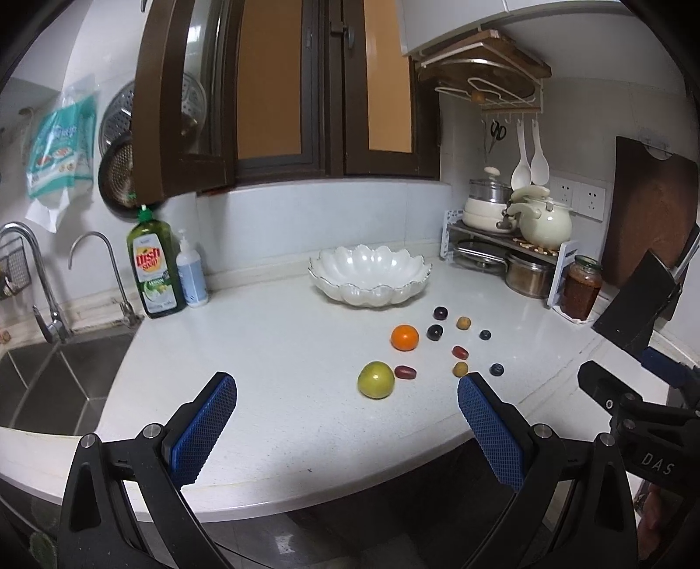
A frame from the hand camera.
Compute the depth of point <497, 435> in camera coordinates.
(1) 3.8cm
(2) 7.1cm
2
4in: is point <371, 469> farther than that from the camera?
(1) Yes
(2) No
1
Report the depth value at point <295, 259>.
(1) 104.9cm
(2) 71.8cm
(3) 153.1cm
2
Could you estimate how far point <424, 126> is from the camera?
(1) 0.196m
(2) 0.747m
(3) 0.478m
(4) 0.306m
2
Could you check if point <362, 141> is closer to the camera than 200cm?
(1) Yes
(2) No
1
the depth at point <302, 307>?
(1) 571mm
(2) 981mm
1
